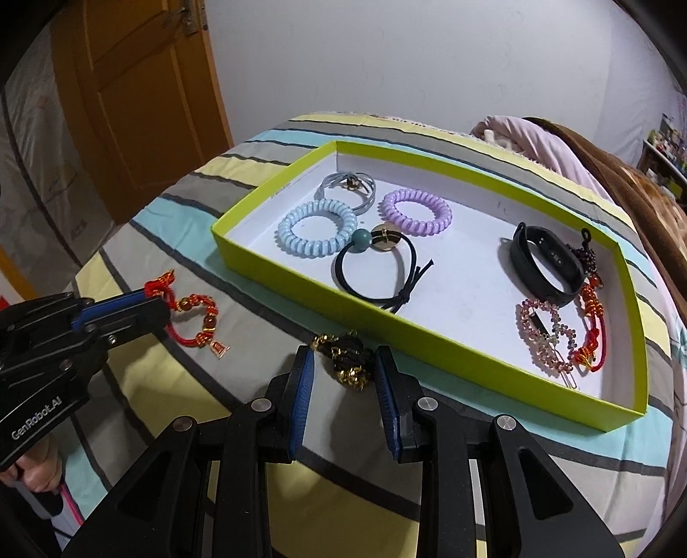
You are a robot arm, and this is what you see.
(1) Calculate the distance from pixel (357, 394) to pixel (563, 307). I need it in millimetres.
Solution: 147 mm
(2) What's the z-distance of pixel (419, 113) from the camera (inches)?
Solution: 39.4 in
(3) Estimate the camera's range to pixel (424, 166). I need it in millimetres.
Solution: 198 mm
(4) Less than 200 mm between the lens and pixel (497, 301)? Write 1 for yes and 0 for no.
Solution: 1
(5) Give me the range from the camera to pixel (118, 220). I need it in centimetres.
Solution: 118.6 cm
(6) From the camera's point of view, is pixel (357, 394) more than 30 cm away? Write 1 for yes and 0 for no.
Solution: 0
